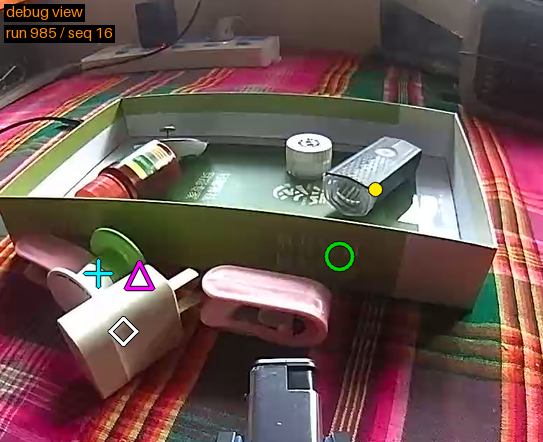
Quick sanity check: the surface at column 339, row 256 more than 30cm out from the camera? No.
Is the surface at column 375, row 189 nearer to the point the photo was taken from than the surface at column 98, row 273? No.
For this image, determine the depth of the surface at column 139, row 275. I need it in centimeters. It's roughly 15.1cm from the lens.
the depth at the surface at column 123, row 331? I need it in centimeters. 13.7cm.
